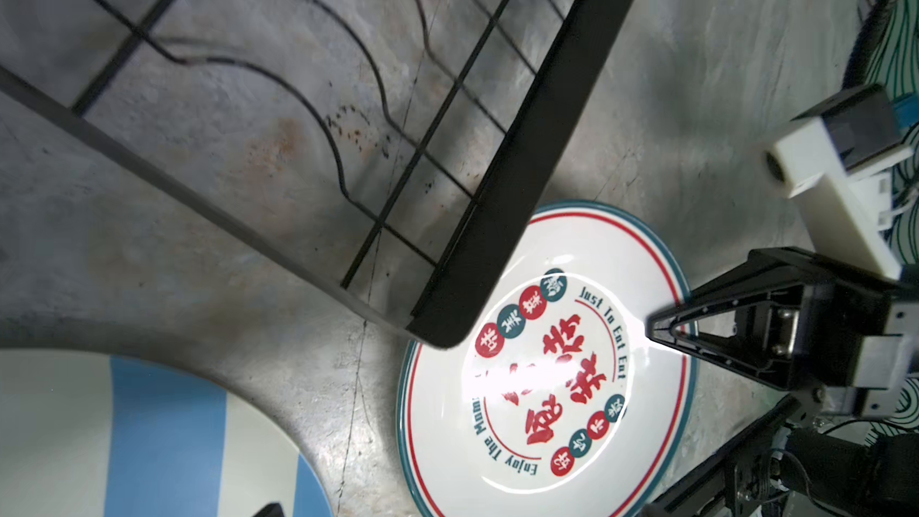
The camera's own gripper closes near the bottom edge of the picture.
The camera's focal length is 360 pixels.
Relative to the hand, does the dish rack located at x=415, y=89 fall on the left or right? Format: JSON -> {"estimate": "left"}
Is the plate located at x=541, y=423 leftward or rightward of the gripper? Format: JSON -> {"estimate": "right"}
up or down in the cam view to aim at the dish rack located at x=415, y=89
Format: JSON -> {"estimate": "up"}
